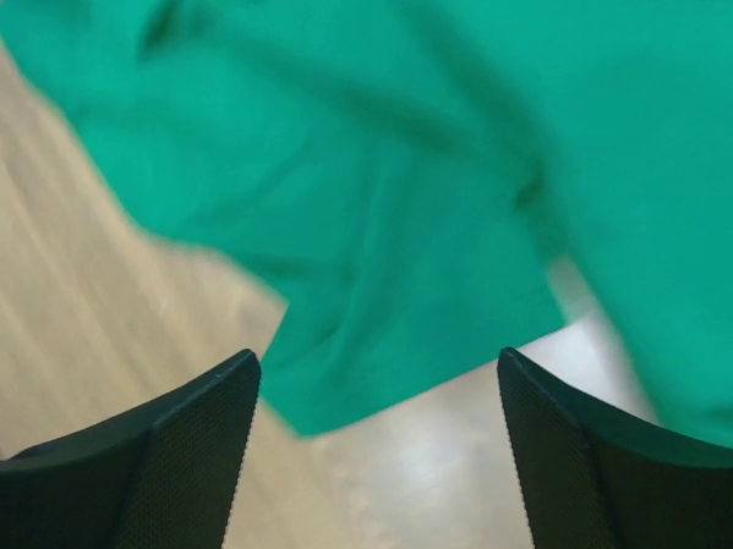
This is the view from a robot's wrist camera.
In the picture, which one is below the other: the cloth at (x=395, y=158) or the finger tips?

the finger tips

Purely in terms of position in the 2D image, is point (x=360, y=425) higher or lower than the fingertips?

lower

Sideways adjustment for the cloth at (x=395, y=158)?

right 0.007 metres

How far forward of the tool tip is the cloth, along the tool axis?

around 0.112 metres

